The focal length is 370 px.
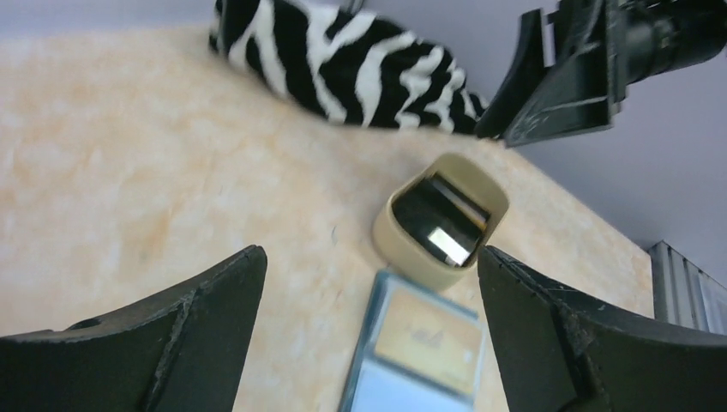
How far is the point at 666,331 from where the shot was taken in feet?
0.218

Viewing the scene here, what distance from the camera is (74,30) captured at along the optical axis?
14.98 inches

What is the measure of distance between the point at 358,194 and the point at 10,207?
276 mm

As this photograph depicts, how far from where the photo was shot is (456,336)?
0.990 ft

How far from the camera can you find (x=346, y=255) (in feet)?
1.112

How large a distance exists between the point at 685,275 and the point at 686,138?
0.722ft

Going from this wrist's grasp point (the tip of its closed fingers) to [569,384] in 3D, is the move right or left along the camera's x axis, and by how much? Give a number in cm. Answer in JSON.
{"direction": "right", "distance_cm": 4.3}

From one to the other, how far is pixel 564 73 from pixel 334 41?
27.8 cm

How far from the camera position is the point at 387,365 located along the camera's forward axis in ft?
0.900

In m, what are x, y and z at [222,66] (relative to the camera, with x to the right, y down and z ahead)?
(-0.179, -0.169, 0.447)

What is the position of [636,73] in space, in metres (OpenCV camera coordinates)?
(0.216, -0.107, 0.296)

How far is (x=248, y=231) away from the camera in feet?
1.023

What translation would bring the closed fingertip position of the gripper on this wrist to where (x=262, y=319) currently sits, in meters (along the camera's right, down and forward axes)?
(-0.078, 0.063, 0.119)

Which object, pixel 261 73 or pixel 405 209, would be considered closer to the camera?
pixel 405 209

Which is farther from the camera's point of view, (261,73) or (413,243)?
(261,73)

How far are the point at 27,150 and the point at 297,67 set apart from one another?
25.9 centimetres

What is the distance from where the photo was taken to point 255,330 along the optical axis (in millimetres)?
262

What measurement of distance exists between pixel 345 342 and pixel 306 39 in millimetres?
332

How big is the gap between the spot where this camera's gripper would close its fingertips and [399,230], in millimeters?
178

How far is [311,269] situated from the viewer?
31.3cm

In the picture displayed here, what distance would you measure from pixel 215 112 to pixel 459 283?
310mm

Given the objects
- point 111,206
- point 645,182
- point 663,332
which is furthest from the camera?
point 645,182

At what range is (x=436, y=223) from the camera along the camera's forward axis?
0.367 m

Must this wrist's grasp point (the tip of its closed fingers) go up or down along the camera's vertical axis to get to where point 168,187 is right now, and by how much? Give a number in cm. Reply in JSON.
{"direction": "up", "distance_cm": 3.5}

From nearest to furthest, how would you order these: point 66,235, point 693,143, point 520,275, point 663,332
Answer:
1. point 663,332
2. point 520,275
3. point 66,235
4. point 693,143

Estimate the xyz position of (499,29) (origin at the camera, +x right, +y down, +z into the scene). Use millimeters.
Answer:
(226, -307, 641)

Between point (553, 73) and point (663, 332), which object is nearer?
point (663, 332)
